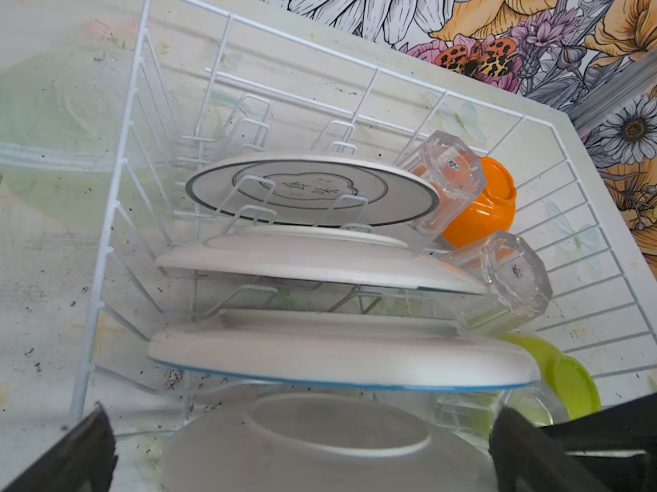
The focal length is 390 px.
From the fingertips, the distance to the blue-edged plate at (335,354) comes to 0.045 m.
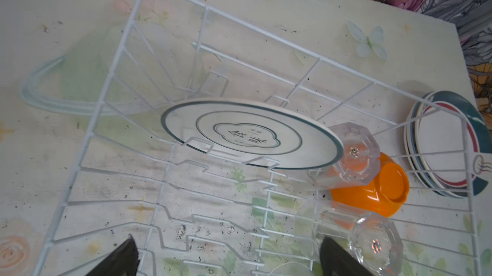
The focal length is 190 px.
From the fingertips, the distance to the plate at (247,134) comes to 0.116 m.
